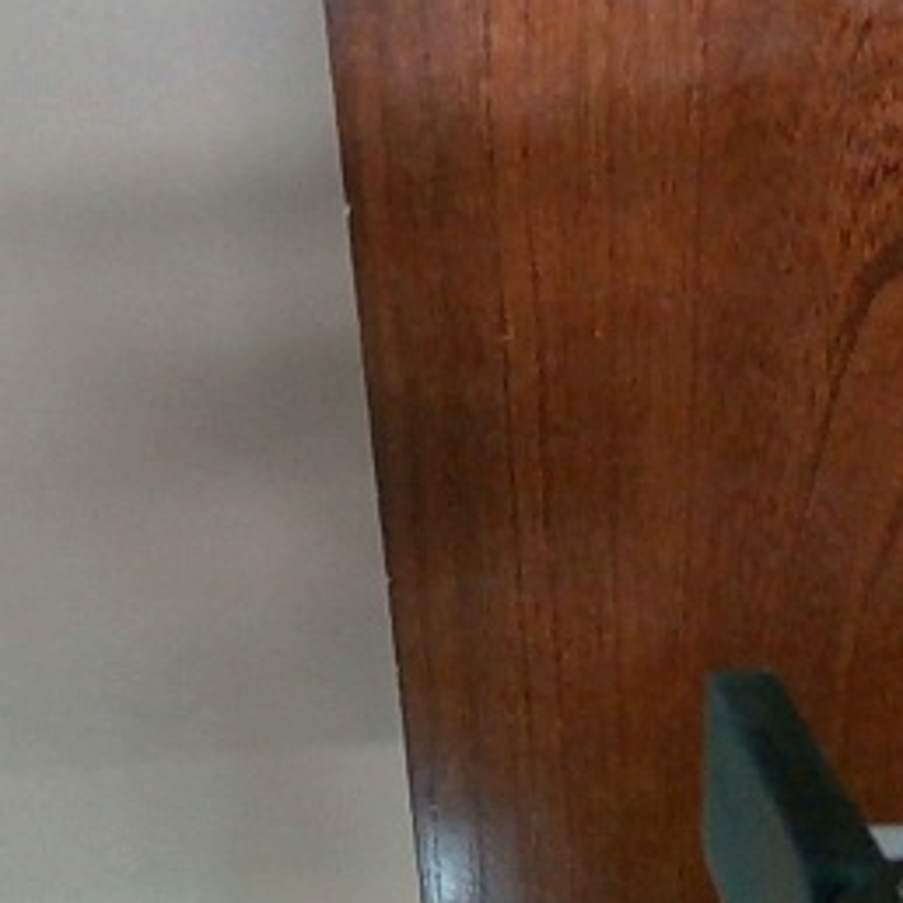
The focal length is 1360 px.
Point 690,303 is two hundred eight millimetres above the table.
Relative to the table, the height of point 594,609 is two hundred eight millimetres.
